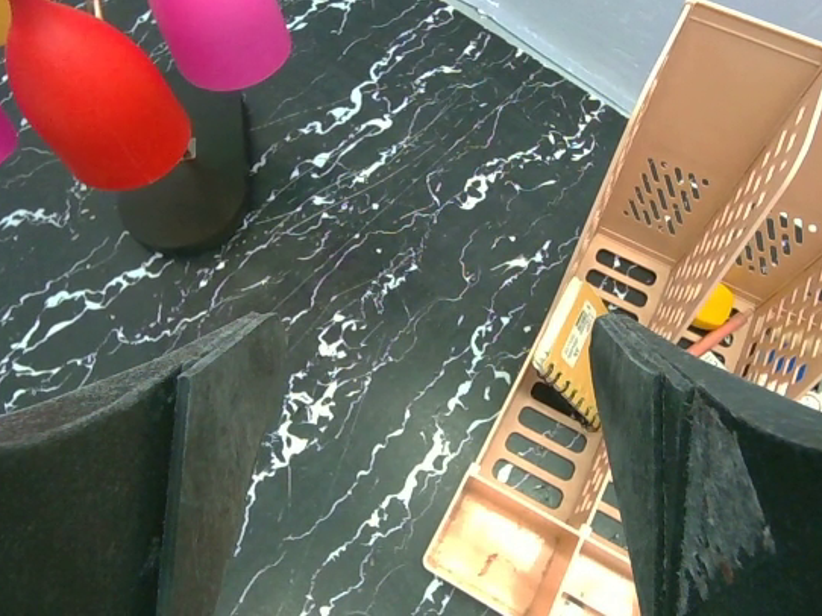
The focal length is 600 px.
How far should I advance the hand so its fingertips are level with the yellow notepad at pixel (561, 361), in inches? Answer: 5.3 in
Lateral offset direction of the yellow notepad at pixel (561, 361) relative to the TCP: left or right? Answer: Right
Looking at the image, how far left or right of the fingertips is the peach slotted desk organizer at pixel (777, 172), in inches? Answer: Right by 7.0 in
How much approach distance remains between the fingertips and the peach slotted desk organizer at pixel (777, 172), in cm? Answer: 15.1 cm
